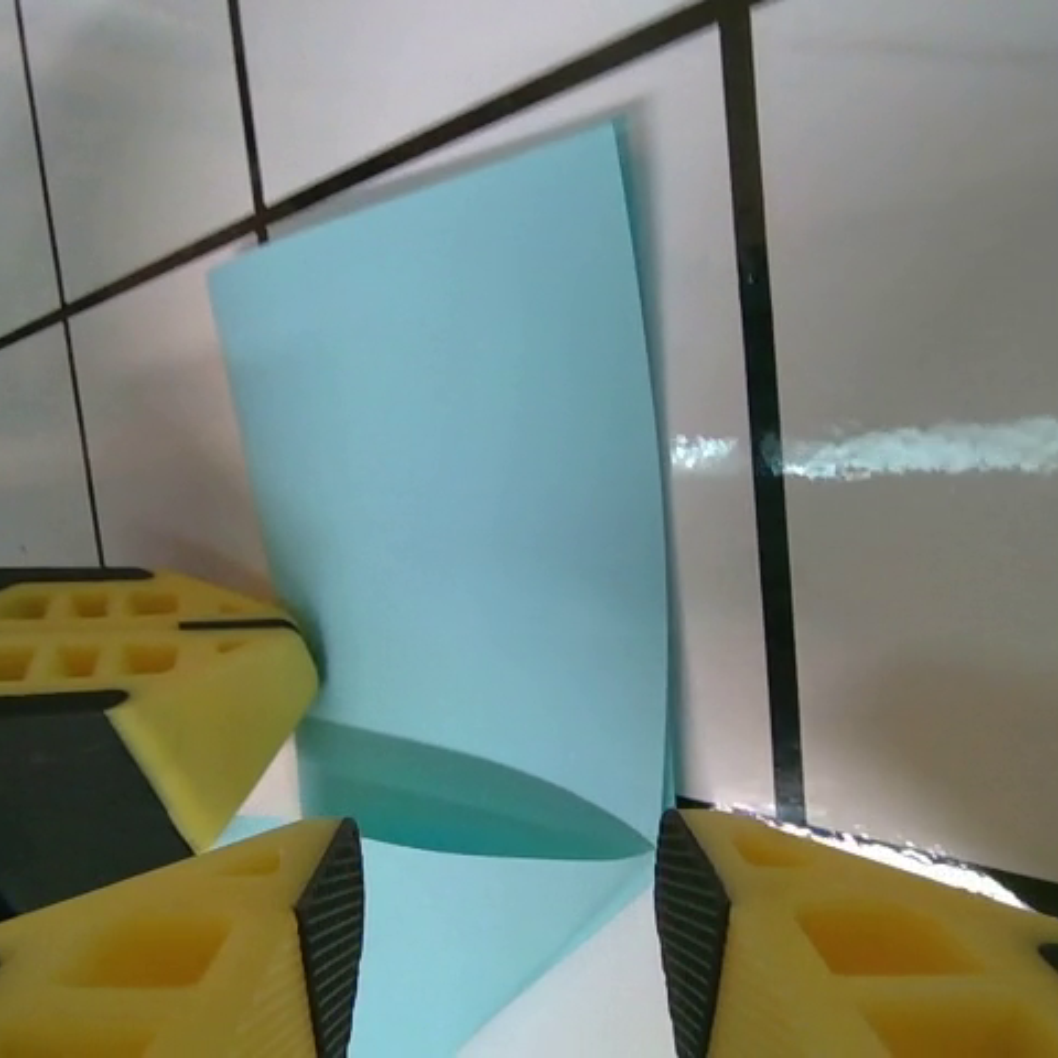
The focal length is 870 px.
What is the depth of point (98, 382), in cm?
23.0
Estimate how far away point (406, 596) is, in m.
0.155
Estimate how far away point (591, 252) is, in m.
0.118
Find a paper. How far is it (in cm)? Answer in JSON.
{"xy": [435, 347], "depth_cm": 14.1}
